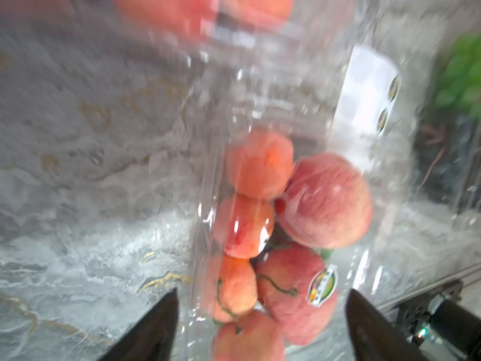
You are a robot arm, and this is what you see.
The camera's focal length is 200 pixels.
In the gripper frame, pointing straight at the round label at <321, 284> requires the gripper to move down.
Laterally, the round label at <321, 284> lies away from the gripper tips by 43 millimeters right.
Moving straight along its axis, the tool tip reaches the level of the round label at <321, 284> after 36 millimeters.
